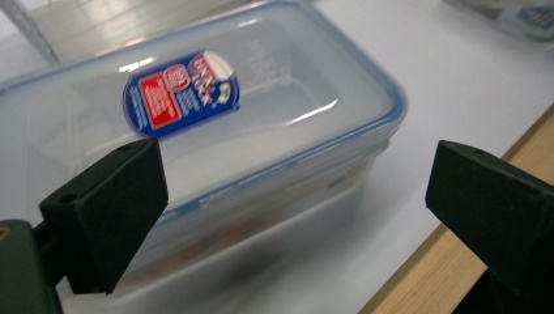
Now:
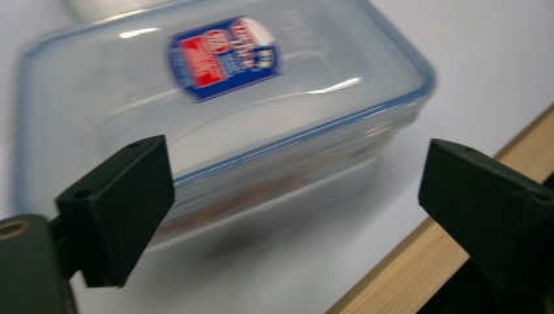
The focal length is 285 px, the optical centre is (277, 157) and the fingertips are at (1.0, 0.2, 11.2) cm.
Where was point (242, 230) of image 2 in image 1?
[215, 275]
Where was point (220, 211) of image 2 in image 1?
[186, 257]
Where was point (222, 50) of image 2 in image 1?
[180, 87]
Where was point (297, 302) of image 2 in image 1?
out of view
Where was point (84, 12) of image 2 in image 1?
[60, 55]
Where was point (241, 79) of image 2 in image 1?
[197, 116]
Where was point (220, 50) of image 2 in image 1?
[178, 87]
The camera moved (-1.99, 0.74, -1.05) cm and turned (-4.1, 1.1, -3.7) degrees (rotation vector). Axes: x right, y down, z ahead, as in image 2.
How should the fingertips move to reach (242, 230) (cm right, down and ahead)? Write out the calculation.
Same point in image 1: (215, 275)
Lens distortion: small
With the camera's turn undone = (215, 275) rotated by (4.1, -1.1, 3.7) degrees = (204, 248)
Disparity in x = 204 - 242 = -38 px
Pixels from centre = 204 - 277 = -73 px
Depth = (focal length × move right - pixels from centre × move ahead) / disparity = (285 × (-1.99) - (-73) × (-1.05)) / (-38) = (-567.15 - 76.65) / (-38) = -643.8 / (-38) = 16.9 cm
Right of the camera = (x - centre x) × depth / focal length = (242 - 277) × 16.9 / 285 = -2.1 cm
Down from the camera = (y - centre y) × depth / focal length = (230 - 157) × 16.9 / 285 = 4.3 cm
From the fingertips = (right, down, depth) - fingertips = (-2.1, 4.3, 16.9) - (1.0, 0.2, 11.2) = (-3.1, 4.1, 5.7) cm
If I closed now, would that point be between the fingertips? no
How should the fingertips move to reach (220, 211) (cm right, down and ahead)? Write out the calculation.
Same point in image 1: (186, 257)
Lens distortion: small
With the camera's turn undone = (186, 257) rotated by (4.1, -1.1, 3.7) degrees = (176, 229)
Disparity in x = 176 - 220 = -44 px
Pixels from centre = 176 - 277 = -101 px
Depth = (focal length × move right - pixels from centre × move ahead) / disparity = (285 × (-1.99) - (-101) × (-1.05)) / (-44) = (-567.15 - 106.05) / (-44) = -673.2 / (-44) = 15.3 cm
Right of the camera = (x - centre x) × depth / focal length = (220 - 277) × 15.3 / 285 = -3.1 cm
Down from the camera = (y - centre y) × depth / focal length = (211 - 157) × 15.3 / 285 = 2.9 cm
From the fingertips = (right, down, depth) - fingertips = (-3.1, 2.9, 15.3) - (1.0, 0.2, 11.2) = (-4.1, 2.7, 4.1) cm
If I closed now, would that point be between the fingertips? no
